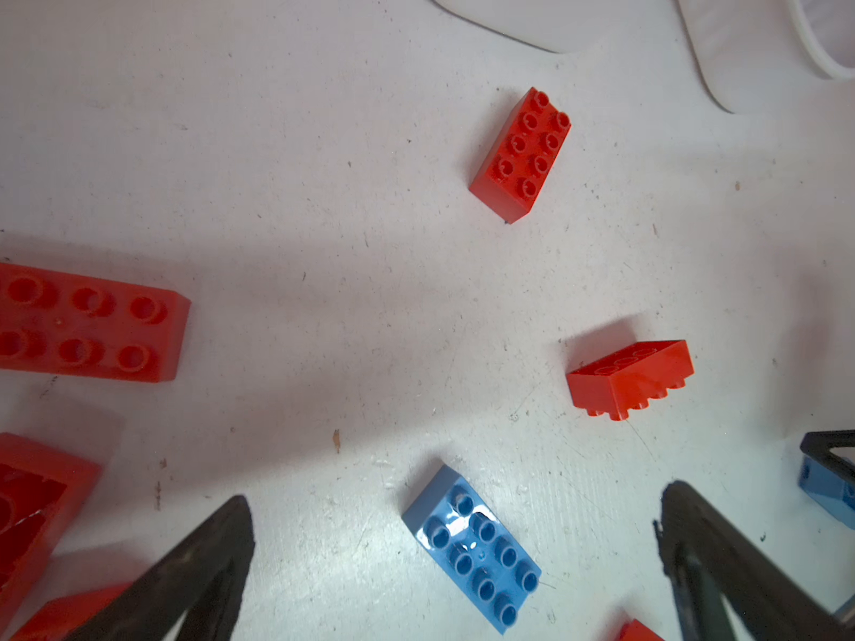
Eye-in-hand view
From the camera's view, does putting your hand on the left side of the small light blue lego at (x=457, y=528) and pushing move the small light blue lego at (x=457, y=528) toward the red lego at (x=8, y=317)? Return JSON.

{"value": "no"}

The small light blue lego at (x=457, y=528) is not as close as the red lego at (x=8, y=317) to which side edge of the photo, left or right? Return JSON.

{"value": "left"}

Measuring in pixels up from the bottom edge of the photo, is the red lego at (x=8, y=317) at a lesser height than the small light blue lego at (x=457, y=528)? Return JSON.

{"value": "no"}

